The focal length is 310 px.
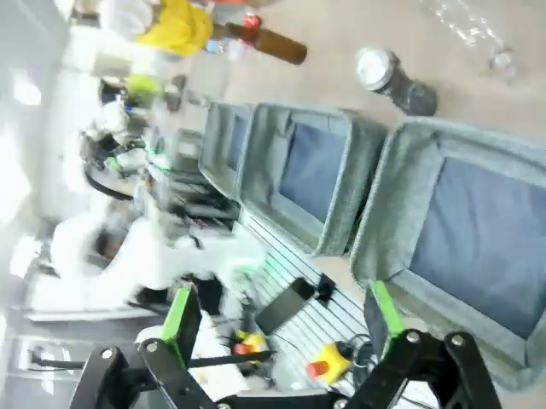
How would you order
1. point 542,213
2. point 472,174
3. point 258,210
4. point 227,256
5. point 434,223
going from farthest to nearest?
point 227,256
point 258,210
point 434,223
point 472,174
point 542,213

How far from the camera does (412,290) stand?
0.380m

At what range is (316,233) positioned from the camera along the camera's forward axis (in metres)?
0.544

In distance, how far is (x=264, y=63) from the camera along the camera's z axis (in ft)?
2.643

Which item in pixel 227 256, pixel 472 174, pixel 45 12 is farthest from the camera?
pixel 45 12

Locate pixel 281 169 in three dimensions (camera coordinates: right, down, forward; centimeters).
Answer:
(1.7, -8.9, 65.3)

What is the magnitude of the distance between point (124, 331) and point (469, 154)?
148.76 inches

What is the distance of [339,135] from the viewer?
0.526 meters

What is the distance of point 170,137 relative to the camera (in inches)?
87.98

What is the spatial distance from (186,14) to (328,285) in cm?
224.8

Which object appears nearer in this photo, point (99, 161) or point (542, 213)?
point (542, 213)

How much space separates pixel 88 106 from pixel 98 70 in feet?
2.023

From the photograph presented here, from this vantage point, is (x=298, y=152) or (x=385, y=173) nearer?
(x=385, y=173)

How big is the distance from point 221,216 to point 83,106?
3358 millimetres

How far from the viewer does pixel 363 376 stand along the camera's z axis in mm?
585

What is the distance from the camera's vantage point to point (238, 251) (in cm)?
100.6

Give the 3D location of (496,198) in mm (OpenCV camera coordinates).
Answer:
(258, -16, 294)

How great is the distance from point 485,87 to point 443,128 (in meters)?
0.114

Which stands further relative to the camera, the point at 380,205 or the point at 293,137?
the point at 293,137

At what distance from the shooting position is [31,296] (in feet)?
9.000

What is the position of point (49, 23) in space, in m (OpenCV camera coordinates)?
(-3.000, -2.514, 2.765)

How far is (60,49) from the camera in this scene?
11.332ft

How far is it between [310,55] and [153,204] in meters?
1.981
